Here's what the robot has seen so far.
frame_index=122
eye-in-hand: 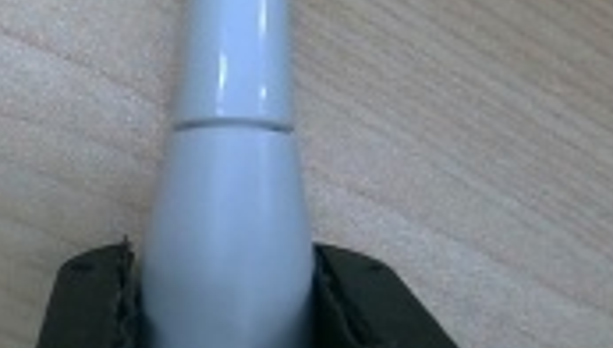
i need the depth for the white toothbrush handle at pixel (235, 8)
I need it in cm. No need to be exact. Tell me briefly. 9 centimetres or so.
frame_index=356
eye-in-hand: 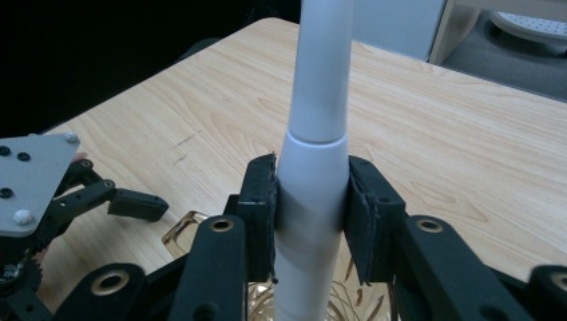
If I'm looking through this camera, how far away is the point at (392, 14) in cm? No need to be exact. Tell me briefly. The camera is 125 centimetres from the point at (392, 14).
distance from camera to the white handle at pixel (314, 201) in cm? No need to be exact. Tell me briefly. Its depth is about 9 centimetres.
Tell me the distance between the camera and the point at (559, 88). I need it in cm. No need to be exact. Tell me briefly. The point at (559, 88) sits about 119 centimetres away.
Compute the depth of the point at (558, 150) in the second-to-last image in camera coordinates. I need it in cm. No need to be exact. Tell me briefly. Estimated at 12 centimetres.
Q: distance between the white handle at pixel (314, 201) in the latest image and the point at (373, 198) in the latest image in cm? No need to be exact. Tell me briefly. It comes to 2 centimetres.
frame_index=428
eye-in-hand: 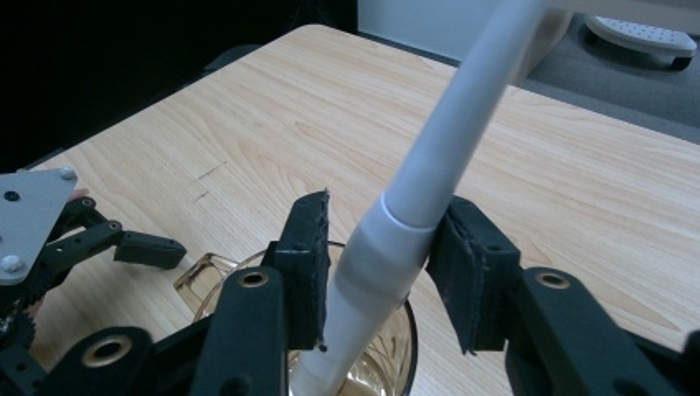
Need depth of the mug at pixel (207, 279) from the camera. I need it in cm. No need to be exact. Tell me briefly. 25 centimetres.
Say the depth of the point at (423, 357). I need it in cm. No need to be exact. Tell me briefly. Roughly 21 centimetres from the viewpoint.
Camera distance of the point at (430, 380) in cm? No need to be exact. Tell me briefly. About 20 centimetres.
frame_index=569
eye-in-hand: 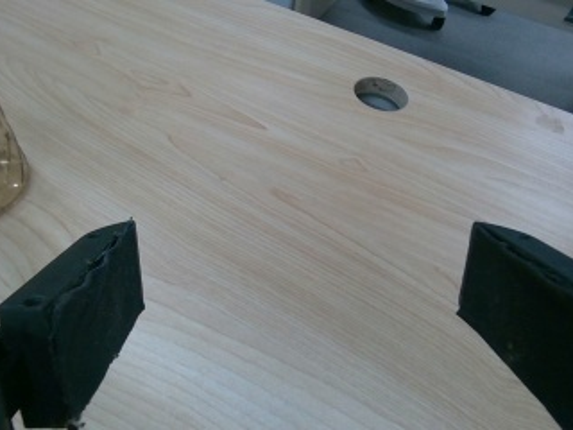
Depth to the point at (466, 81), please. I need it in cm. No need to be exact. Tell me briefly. The camera is 39 centimetres from the point at (466, 81).
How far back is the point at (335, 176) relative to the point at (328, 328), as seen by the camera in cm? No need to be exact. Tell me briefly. That's about 7 centimetres.
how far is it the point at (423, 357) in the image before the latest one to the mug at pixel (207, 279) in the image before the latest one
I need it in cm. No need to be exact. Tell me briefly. ~15 centimetres
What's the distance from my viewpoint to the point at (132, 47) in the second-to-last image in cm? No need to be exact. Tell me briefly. Depth: 123 centimetres.
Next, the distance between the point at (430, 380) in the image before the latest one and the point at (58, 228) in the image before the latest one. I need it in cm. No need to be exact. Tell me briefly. It's about 23 centimetres.
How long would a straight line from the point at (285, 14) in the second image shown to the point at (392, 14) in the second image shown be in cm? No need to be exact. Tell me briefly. I get 50 centimetres.
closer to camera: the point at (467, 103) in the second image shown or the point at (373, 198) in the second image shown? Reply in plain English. Going with the point at (373, 198) in the second image shown.
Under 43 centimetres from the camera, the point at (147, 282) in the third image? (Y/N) Y.
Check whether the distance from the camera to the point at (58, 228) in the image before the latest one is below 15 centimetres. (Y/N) N.
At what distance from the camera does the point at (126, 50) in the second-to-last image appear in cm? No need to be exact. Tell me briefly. 122 centimetres.
